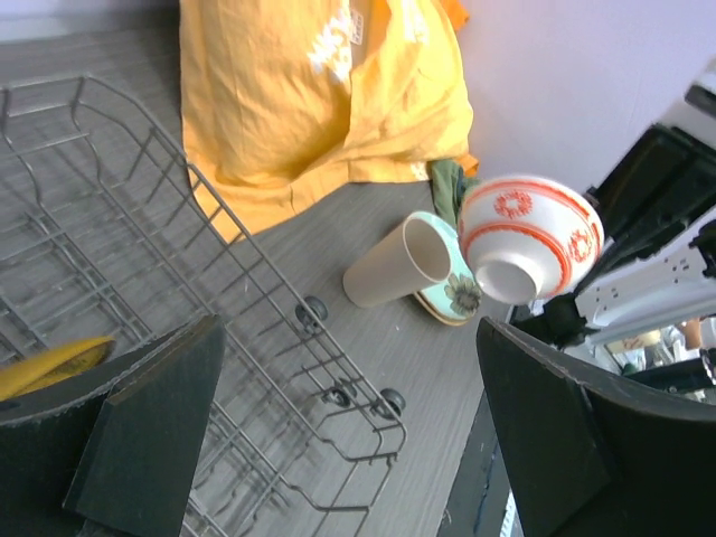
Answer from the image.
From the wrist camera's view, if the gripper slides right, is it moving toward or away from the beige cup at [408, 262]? Toward
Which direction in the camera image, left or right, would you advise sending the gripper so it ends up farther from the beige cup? Left
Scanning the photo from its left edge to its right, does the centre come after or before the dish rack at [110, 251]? After
